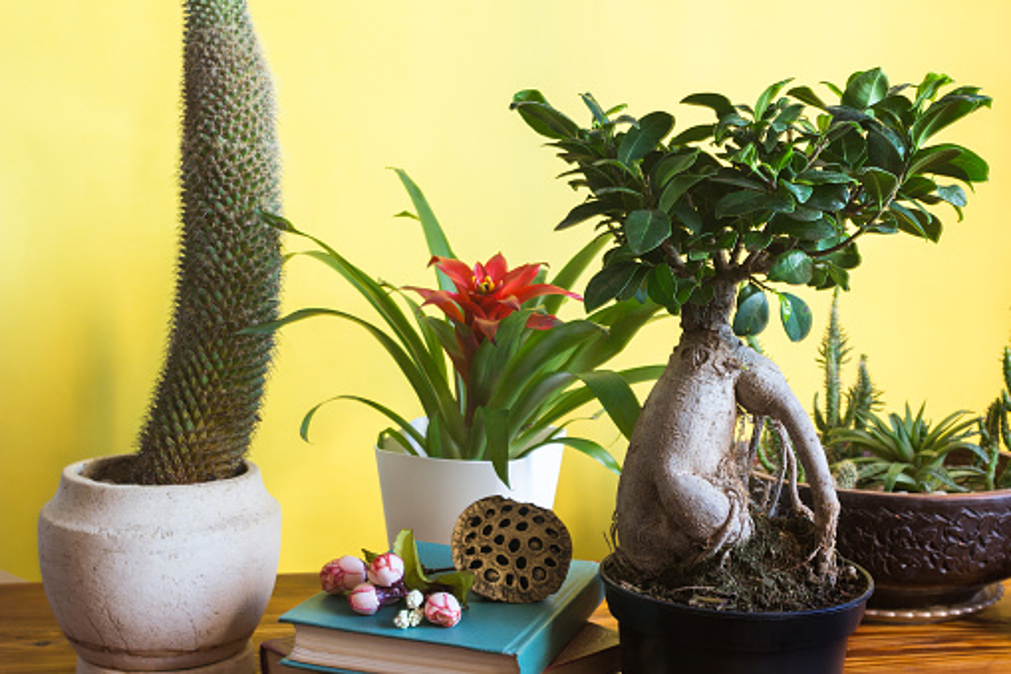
How much jaw opening does the dried lotus seed pod at 511,549 require?
[A] 42 mm
[B] 185 mm
[C] 20 mm
[D] 88 mm

[D]

Would you mind estimating how wide the exposed bonsai root at 708,452 is?
[A] 137 mm
[B] 270 mm

[A]

What is the real-world size of the pot rim at 745,613 at its longest?
[A] 162 mm
[B] 105 mm

[A]

